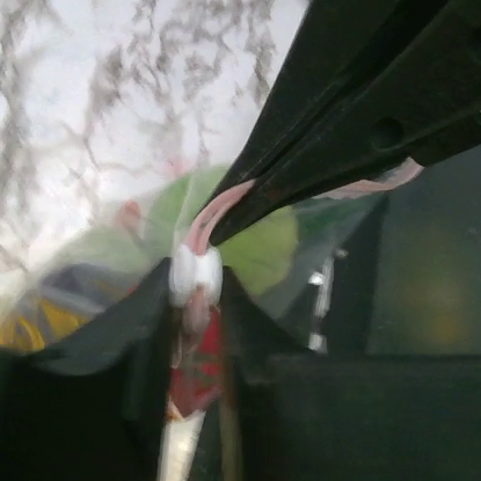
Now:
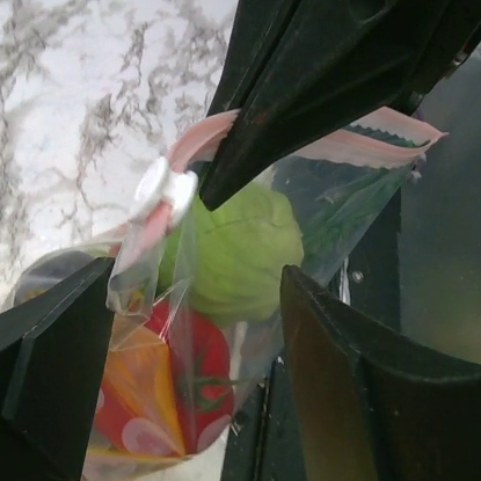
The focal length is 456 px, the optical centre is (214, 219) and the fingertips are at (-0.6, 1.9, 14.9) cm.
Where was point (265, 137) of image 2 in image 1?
[275, 205]
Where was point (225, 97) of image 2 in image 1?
[244, 168]
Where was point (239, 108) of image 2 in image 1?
[255, 178]
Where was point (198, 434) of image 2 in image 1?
[194, 401]
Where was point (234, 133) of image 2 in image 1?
[248, 199]
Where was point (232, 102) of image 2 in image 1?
[250, 173]
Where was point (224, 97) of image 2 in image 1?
[243, 168]
